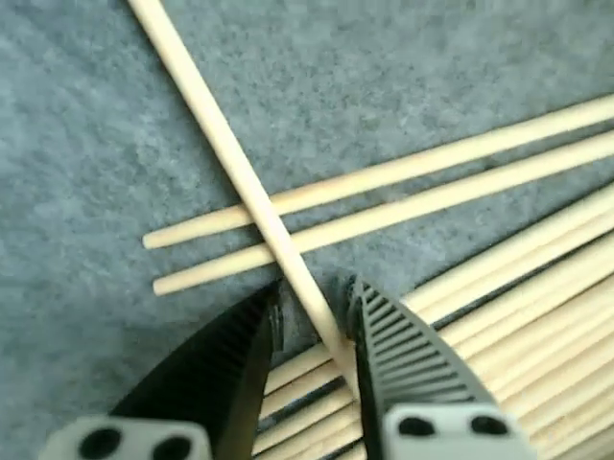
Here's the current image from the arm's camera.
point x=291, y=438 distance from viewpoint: 14.6 centimeters
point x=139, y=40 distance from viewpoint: 9.6 centimeters
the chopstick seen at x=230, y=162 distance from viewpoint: 10.3 centimeters
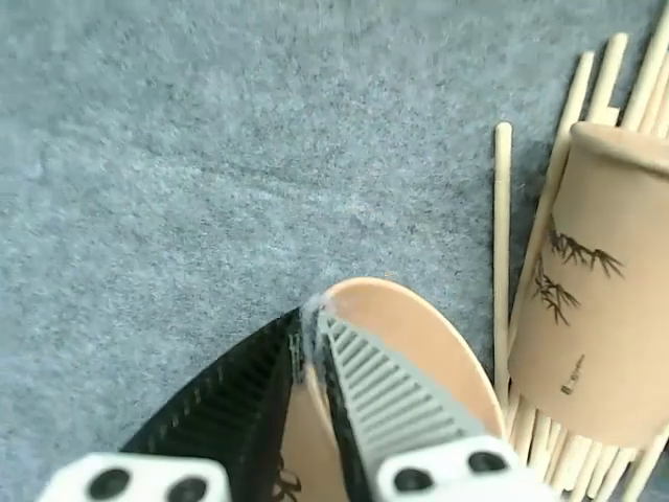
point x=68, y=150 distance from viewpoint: 17.9 centimeters
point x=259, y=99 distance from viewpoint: 17.0 centimeters
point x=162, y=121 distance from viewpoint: 17.4 centimeters
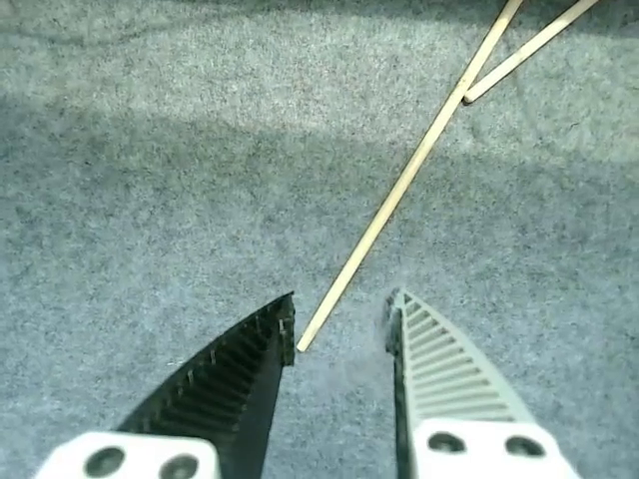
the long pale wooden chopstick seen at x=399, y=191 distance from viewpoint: 20.4 centimeters
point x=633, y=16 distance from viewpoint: 21.0 centimeters
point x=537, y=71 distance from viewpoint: 20.9 centimeters
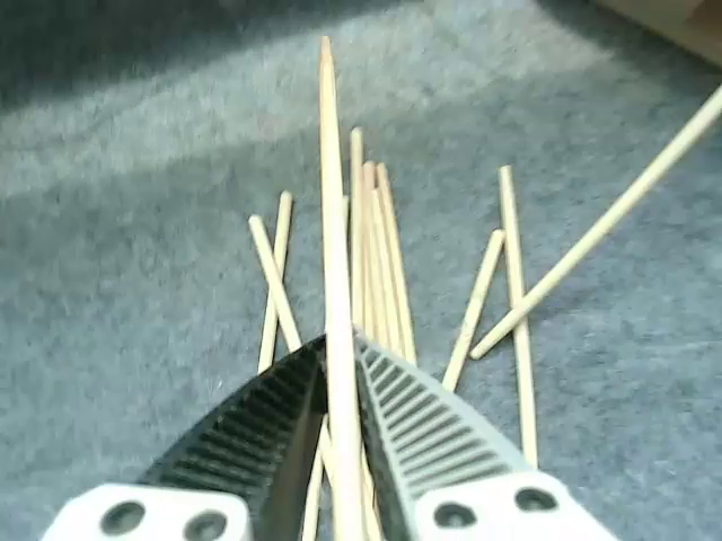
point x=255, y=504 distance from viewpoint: 7.9 centimeters
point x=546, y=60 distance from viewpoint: 24.0 centimeters
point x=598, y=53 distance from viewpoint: 23.9 centimeters
